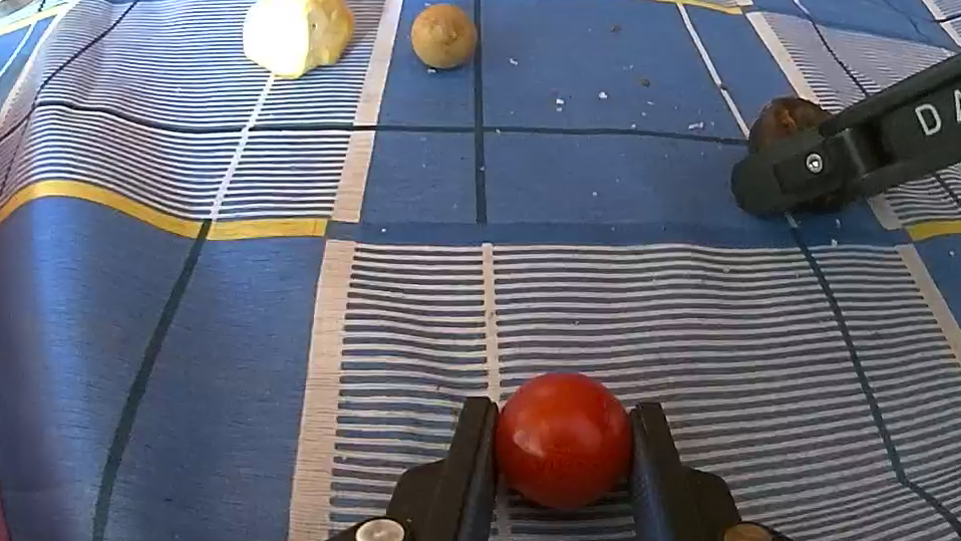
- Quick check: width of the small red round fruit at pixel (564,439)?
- The small red round fruit at pixel (564,439) measures 0.025 m across.
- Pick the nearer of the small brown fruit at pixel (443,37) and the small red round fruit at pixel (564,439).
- Of the small red round fruit at pixel (564,439) and the small brown fruit at pixel (443,37), the one nearer the lens is the small red round fruit.
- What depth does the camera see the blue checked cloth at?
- The blue checked cloth is at a depth of 0.223 m.
